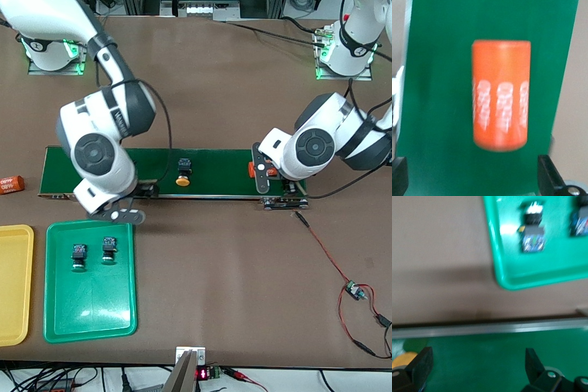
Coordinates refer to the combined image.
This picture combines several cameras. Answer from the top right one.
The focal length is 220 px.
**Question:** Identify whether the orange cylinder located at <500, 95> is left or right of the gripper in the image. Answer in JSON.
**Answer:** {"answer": "right"}

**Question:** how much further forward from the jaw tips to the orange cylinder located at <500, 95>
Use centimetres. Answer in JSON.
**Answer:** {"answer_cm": 1.3}

